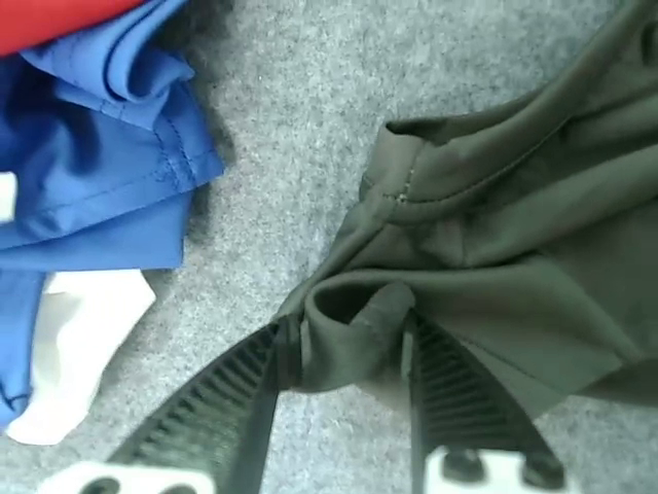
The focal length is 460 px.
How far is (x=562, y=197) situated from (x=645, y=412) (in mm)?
93

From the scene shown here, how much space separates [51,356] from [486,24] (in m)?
0.193

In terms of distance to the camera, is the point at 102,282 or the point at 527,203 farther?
the point at 102,282

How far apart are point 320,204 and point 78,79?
8.6 cm

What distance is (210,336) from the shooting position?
0.187 meters

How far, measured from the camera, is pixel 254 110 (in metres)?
0.173

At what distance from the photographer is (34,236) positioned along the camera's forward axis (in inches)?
5.55

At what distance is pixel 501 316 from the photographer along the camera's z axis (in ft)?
0.495

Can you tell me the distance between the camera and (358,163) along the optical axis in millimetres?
171

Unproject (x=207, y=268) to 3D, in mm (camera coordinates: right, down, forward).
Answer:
(-48, 8, 184)

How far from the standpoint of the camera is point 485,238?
0.487ft

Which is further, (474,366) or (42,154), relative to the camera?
(42,154)

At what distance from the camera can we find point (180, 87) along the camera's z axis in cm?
15.9

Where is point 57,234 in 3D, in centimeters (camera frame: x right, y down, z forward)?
(-8.3, -0.4, 14.3)

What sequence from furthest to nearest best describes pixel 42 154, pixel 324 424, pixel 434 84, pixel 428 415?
pixel 324 424
pixel 434 84
pixel 42 154
pixel 428 415

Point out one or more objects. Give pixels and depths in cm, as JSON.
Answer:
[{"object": "red shirt", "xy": [42, 15], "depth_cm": 11.6}, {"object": "blue folded shirt", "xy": [93, 154], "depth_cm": 14.9}]

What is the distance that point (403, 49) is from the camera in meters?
0.165

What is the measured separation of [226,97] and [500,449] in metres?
0.146
